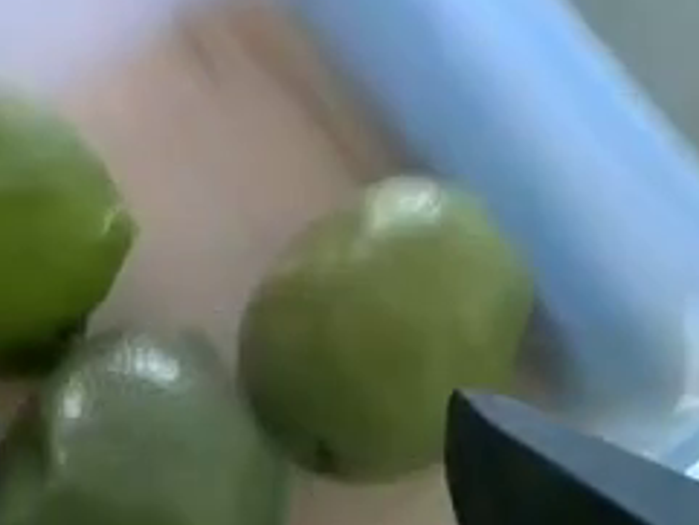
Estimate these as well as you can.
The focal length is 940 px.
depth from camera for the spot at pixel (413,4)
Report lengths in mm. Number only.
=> 179
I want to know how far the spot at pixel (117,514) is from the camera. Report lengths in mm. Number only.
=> 127
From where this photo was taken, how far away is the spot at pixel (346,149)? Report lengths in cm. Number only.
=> 21.1
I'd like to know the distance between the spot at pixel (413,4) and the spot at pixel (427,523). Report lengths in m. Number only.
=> 0.100
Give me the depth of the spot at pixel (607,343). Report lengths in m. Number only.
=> 0.172
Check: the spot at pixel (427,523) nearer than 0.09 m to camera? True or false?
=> False
